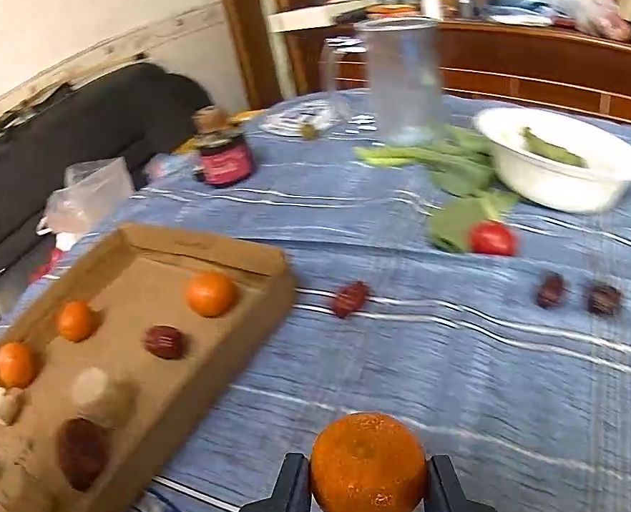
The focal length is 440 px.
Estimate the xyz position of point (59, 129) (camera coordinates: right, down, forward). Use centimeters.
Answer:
(-71.6, -39.0, 105.7)

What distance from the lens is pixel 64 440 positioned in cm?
20.7

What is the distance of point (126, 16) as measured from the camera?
1.290 meters

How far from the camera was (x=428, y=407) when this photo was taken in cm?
20.9

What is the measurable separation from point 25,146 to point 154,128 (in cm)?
39.9

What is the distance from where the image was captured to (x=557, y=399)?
19.4 centimetres

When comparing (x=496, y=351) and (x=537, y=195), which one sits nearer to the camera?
(x=496, y=351)

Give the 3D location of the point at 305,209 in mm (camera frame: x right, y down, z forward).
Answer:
(-10, -42, 400)

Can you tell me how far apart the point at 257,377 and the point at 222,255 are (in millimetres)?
104

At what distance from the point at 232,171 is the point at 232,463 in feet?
1.122

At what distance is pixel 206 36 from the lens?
1537mm

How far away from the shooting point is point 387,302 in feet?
0.917

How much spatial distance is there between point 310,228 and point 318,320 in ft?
0.259

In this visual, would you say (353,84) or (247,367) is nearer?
(247,367)

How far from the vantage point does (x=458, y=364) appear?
0.742 feet

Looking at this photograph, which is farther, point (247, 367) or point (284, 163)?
point (284, 163)

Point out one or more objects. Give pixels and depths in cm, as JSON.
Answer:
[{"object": "mandarin", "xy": [368, 470], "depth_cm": 10.0}]

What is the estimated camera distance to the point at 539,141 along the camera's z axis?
36.5cm
